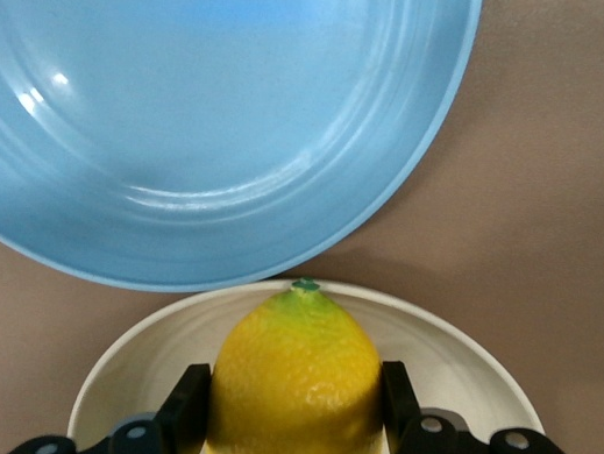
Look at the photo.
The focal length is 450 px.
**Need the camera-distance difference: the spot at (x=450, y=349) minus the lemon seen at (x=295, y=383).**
35 millimetres.

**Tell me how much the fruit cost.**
Can't tell from the photo.

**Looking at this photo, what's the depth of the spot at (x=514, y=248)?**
165 millimetres.

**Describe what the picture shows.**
A black two-fingered gripper is around a yellow lemon over a cream plate, with a blue plate next to it on a brown surface.

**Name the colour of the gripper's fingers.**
Black.

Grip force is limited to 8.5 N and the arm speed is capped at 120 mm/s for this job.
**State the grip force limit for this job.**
8.5 N.

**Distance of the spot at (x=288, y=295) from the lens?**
152 millimetres.

